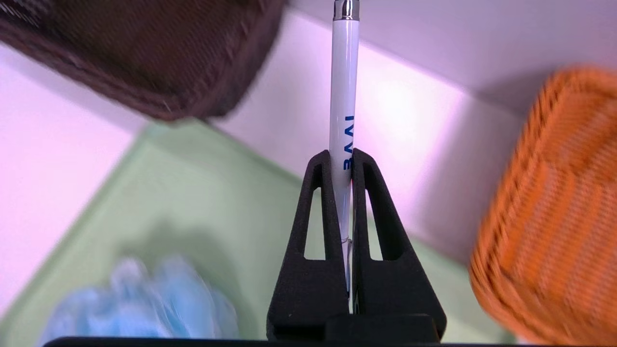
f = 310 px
Prompt: How far from the camera would you say the spot at (282, 141) is? Reply in plain English.
Response: Its depth is about 0.316 metres.

Prompt: What's the depth to the pen? Reply in plain English. Not visible? Then just say 'can't see it'.
Response: Roughly 0.102 metres from the viewpoint.

Prompt: What is the depth value of the spot at (470, 47)? Reply in plain English.
Response: Around 0.273 metres.

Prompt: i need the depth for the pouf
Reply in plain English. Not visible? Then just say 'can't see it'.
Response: can't see it

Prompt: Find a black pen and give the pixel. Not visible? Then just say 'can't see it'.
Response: can't see it

